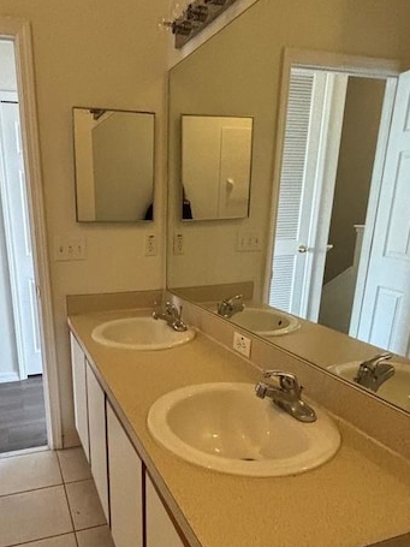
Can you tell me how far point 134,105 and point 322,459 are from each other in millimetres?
1733

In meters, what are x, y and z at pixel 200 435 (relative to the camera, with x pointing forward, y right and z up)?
(1.12, -0.02, -0.46)

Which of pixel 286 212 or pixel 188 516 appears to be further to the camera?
pixel 286 212

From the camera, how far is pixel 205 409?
1164 mm

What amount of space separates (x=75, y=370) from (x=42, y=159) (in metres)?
0.97

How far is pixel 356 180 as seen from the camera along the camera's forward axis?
1.16m

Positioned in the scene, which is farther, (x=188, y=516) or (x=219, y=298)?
(x=219, y=298)

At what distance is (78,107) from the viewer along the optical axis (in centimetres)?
191

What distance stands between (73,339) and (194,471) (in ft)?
3.88

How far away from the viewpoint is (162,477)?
779 millimetres

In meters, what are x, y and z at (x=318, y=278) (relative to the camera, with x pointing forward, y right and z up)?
(1.27, 0.31, -0.03)

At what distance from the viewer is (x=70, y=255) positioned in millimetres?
1961

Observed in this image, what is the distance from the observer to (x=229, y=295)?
1.66m

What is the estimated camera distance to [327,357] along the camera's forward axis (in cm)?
115

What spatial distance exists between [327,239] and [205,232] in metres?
0.71

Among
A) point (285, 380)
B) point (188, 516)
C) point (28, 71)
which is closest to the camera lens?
point (188, 516)

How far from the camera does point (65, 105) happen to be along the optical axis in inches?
74.2

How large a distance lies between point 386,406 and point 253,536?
0.45 m

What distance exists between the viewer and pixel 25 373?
9.95ft

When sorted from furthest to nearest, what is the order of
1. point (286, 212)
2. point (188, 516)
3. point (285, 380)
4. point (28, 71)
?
1. point (28, 71)
2. point (286, 212)
3. point (285, 380)
4. point (188, 516)

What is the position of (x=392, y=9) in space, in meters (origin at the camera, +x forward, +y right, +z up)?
(1.06, 0.38, 0.54)

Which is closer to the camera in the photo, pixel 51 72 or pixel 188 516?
pixel 188 516

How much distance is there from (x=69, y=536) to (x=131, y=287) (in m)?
1.19
